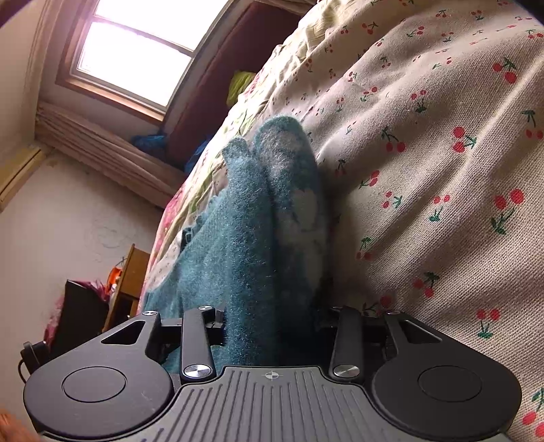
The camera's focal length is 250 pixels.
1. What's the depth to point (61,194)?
1.81 meters
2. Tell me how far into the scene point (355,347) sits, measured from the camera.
0.07 meters
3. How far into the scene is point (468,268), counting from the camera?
0.07 meters
